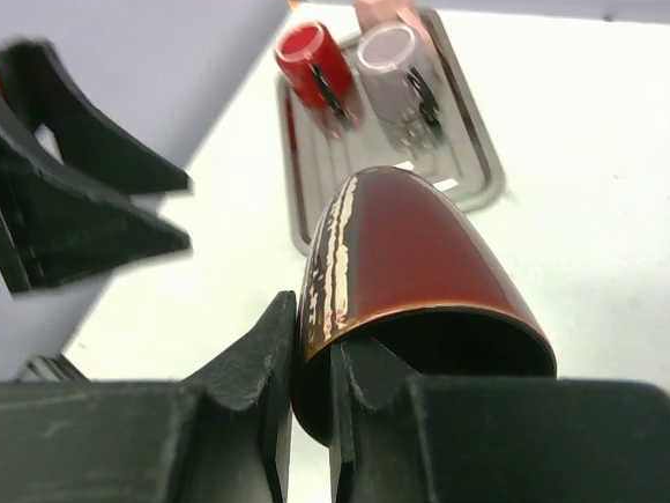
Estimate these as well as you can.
Of the point at 106,154 and the mug at 415,261, the one nearer the lens is the mug at 415,261.
The scene depth at the point at 123,243 is 0.233 metres.
Seen from the camera, the point at 311,444 lies at a depth of 0.466 metres.
The image puts the point at 434,280 at a depth of 0.105 metres.
The depth of the point at 179,266 is 0.640 metres.
The actual distance between the mug at 415,261 and the point at 123,243 is close to 0.179 metres.
